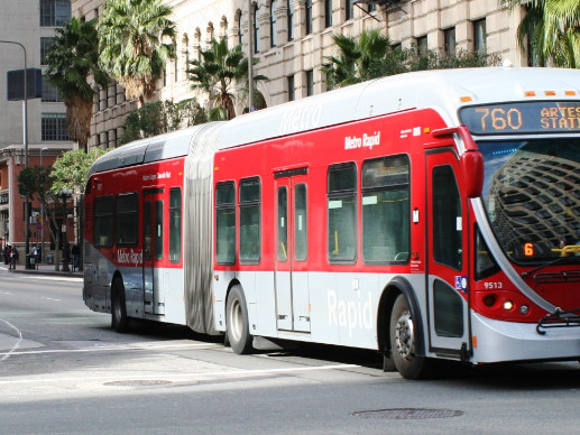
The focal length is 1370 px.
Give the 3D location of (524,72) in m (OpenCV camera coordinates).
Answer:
(2.48, -1.54, 14.64)

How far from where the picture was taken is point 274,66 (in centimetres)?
5622

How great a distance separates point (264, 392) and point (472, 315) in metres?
2.37

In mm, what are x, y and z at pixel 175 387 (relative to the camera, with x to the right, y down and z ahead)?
(-1276, 1897, 15224)

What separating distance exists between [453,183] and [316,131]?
3571 millimetres

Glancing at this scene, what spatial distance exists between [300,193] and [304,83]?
36.2 metres

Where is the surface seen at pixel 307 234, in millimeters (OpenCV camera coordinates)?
(226, 220, 17389)

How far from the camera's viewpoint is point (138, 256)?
23630mm

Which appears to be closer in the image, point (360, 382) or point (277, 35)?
point (360, 382)

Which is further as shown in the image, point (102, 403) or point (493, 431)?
point (102, 403)

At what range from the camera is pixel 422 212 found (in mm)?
14421

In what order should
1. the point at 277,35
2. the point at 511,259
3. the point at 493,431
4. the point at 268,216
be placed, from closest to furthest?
the point at 493,431, the point at 511,259, the point at 268,216, the point at 277,35

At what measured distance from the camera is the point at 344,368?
17.1 m

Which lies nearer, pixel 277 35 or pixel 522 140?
pixel 522 140

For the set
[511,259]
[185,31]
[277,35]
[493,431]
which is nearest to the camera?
[493,431]

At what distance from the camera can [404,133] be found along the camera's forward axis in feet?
48.6

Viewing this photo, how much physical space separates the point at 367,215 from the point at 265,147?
344 cm

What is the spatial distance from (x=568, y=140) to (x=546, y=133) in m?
0.23

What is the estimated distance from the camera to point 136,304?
2391cm

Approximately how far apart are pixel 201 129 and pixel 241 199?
8.29 ft

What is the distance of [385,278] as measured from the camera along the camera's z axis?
602 inches

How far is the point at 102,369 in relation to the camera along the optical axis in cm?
1789

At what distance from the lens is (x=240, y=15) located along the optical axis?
60042 mm
